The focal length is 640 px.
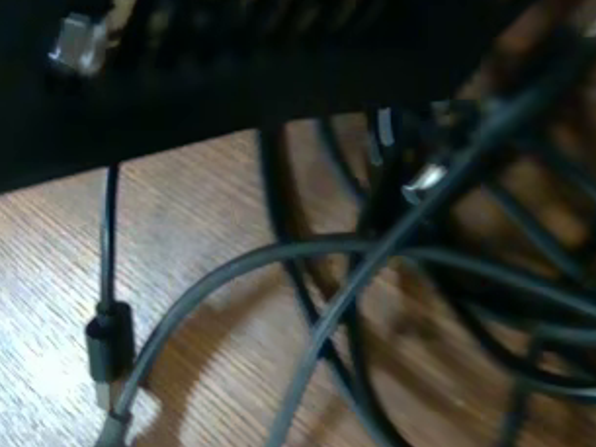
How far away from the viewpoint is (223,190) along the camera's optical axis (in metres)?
0.161

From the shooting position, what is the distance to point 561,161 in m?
0.120

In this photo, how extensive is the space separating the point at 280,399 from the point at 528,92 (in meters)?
0.083

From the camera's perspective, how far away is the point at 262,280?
0.153 metres

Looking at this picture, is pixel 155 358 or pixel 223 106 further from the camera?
pixel 155 358

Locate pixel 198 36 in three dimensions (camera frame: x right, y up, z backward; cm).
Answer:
(-1.2, 2.2, -7.5)

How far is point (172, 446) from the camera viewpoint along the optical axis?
161 mm

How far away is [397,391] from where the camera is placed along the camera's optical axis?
0.438 ft

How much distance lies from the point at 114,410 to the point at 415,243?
0.292 feet

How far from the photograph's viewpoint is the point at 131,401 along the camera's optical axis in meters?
0.161

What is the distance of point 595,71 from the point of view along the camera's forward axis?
0.400ft

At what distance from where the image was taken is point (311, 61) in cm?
8.7

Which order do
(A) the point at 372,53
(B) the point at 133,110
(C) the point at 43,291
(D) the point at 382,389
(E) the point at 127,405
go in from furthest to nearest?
1. (C) the point at 43,291
2. (E) the point at 127,405
3. (D) the point at 382,389
4. (A) the point at 372,53
5. (B) the point at 133,110

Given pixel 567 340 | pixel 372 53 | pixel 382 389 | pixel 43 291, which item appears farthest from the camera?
pixel 43 291

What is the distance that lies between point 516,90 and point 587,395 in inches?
2.23

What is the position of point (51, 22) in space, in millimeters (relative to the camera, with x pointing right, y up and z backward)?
(-24, 19, -60)

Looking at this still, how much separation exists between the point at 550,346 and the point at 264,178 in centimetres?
7.1

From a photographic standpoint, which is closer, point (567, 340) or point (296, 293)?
point (567, 340)

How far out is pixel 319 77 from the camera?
0.293 ft

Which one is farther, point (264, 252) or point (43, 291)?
point (43, 291)

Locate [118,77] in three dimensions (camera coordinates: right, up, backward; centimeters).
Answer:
(-2.0, 1.6, -6.9)

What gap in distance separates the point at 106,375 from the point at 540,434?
9.9 cm

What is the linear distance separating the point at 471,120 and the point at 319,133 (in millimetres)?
36
